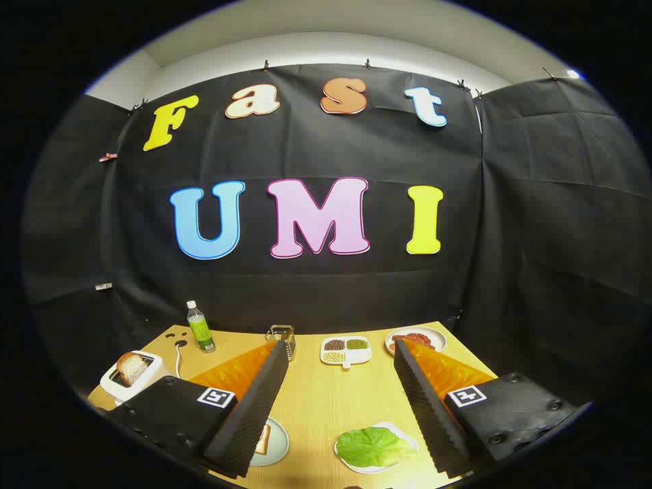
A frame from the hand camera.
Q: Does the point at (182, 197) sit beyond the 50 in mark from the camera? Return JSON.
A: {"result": false}
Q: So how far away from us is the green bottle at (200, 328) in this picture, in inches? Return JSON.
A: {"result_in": 23.4}
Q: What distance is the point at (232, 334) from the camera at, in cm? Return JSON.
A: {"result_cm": 75.7}
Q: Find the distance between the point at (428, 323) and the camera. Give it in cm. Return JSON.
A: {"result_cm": 74.7}
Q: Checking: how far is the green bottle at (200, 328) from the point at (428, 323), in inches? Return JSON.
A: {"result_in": 32.5}
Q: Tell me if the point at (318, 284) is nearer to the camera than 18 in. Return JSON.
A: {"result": false}
